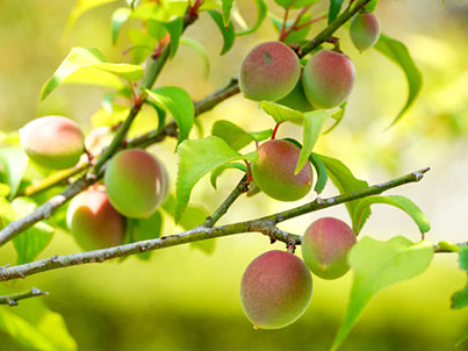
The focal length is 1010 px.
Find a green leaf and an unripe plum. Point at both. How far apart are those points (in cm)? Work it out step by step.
Green leaf: at (380, 272), depth ≈ 35.8 cm
Unripe plum: at (275, 289), depth ≈ 42.7 cm
Difference in the image plane ≈ 3.3 cm
Depth difference = 42.7 - 35.8 = 6.9 cm
Straight-line distance = sqrt(difference in the image plane^2 + depth difference^2) = sqrt(3.3^2 + 6.9^2) = 7.6 cm
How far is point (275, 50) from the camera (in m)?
0.495
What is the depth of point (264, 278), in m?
0.431
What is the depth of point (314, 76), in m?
0.494
